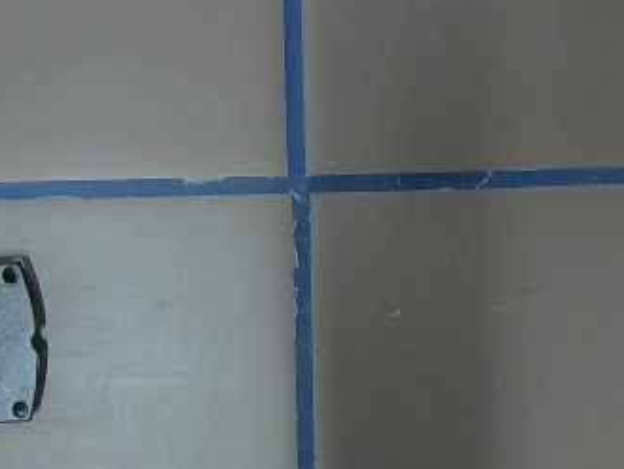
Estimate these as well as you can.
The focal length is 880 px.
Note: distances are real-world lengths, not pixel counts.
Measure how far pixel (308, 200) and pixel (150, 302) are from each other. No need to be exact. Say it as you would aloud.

ten centimetres

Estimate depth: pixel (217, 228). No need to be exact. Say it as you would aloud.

forty-nine centimetres

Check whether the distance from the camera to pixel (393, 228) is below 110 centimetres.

yes

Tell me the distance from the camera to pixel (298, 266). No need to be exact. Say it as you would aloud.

forty-nine centimetres

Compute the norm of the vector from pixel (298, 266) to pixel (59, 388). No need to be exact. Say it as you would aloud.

fifteen centimetres

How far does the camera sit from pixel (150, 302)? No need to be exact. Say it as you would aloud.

forty-nine centimetres

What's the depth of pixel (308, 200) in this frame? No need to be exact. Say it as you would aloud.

forty-nine centimetres

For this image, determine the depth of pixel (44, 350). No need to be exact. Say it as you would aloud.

forty-nine centimetres

